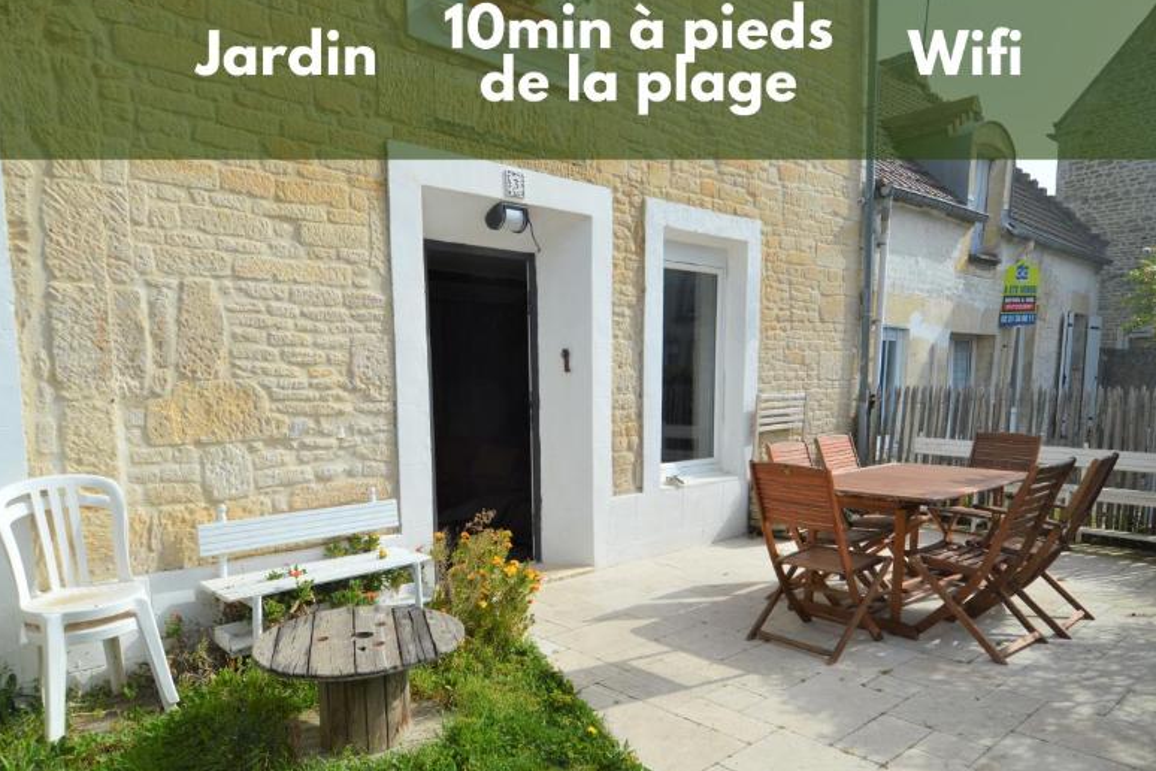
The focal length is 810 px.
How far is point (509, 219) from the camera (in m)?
5.582
